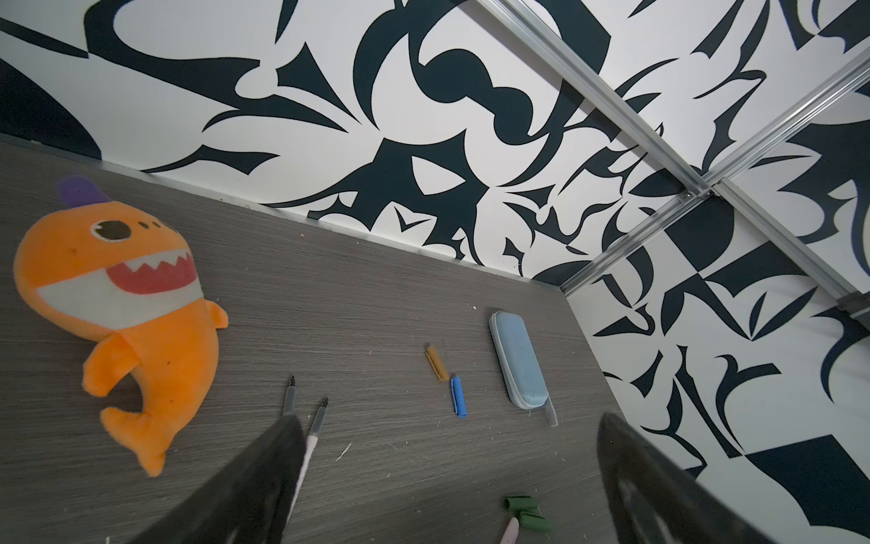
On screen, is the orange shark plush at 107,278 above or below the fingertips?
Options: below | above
above
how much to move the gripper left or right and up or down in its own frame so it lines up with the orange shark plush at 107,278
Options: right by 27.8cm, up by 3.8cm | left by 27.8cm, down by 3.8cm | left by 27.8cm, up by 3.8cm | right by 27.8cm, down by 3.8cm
left by 27.8cm, down by 3.8cm
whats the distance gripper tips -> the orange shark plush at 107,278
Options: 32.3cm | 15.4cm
32.3cm
